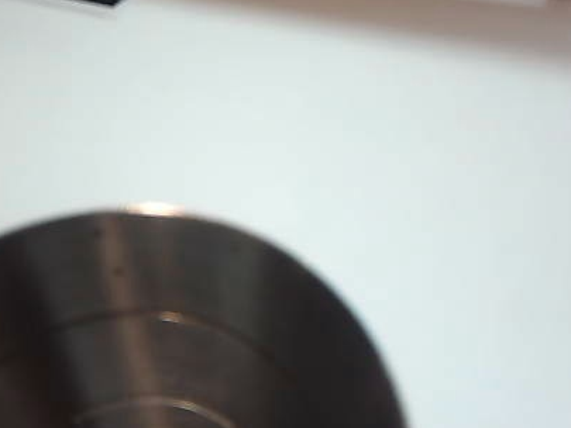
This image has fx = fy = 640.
[INFO] closest between point 2,38 and point 412,293: point 412,293
[INFO] point 271,34 depth value: 0.462 m
[INFO] sensor-to-point 278,211 distance: 0.329 m
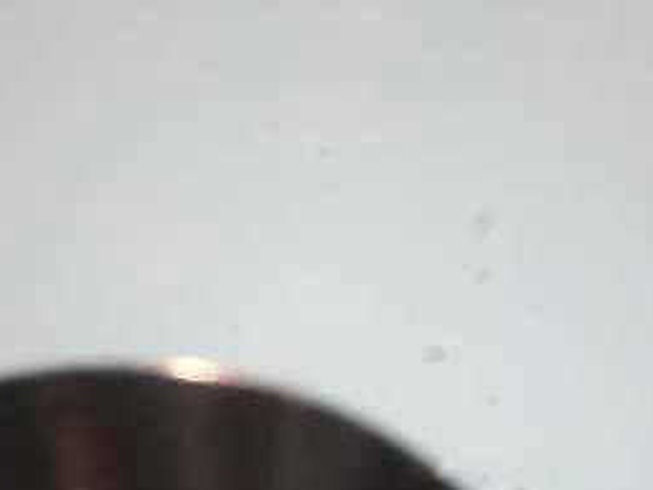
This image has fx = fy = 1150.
[INFO] closest between point 458,415 and point 552,158: point 458,415
[INFO] point 466,39 depth value: 0.272 m
[INFO] sensor-to-point 87,313 distance: 0.227 m
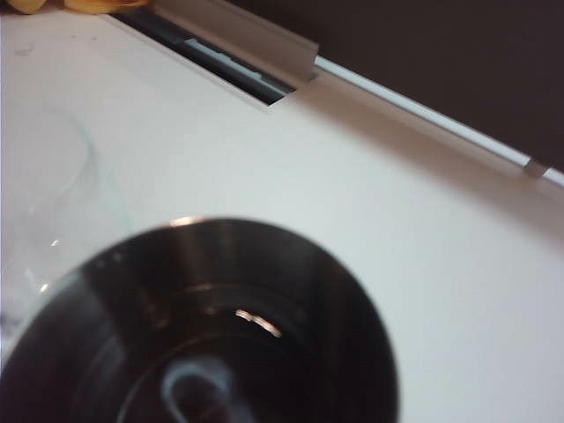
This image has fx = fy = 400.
[INFO] closest between point 467,406 and point 359,43: point 467,406
[INFO] point 498,251 depth value: 0.410 m
[INFO] sensor-to-point 250,31 distance: 0.602 m
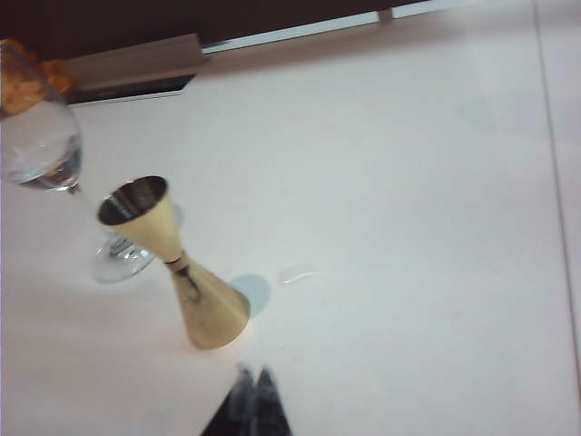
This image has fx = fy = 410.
[INFO] closest between point 208,145 and point 242,174: point 242,174
[INFO] point 393,46 depth value: 0.567 m
[INFO] sensor-to-point 330,150 distance: 0.436 m
